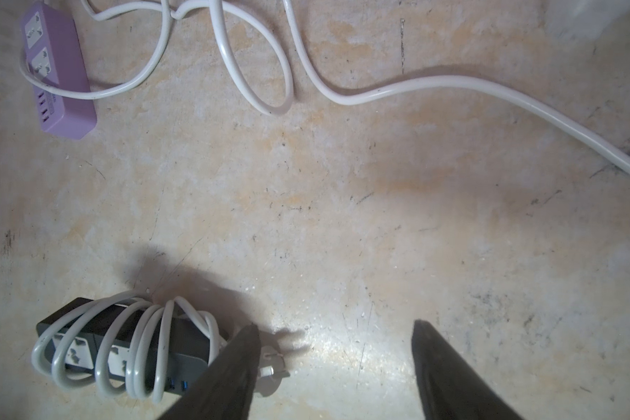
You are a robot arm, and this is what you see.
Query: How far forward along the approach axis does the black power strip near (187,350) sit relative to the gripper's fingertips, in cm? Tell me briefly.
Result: Roughly 6.8 cm.
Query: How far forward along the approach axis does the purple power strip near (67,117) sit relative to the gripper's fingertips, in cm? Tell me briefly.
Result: Roughly 24.7 cm.
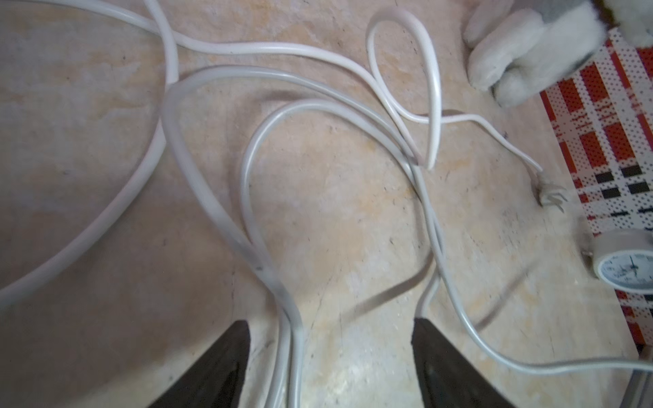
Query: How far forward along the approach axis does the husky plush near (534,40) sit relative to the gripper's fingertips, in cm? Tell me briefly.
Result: Roughly 28.3 cm.
